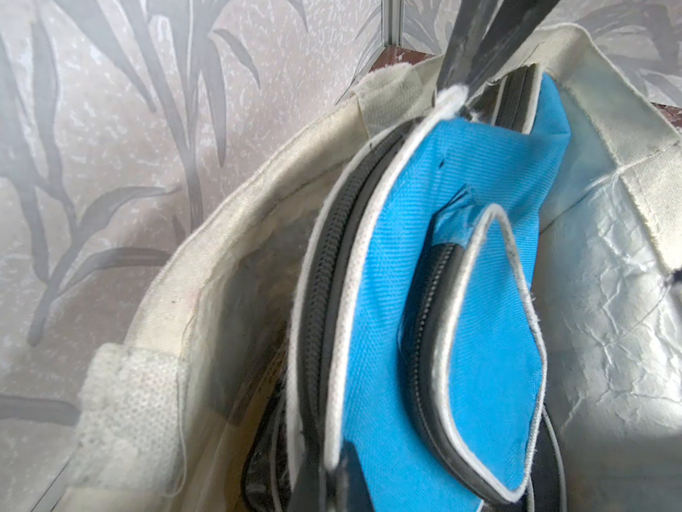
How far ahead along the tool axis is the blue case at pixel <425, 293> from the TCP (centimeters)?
about 2.9 cm
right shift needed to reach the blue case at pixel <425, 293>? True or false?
true
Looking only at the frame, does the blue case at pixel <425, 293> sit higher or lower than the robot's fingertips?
higher
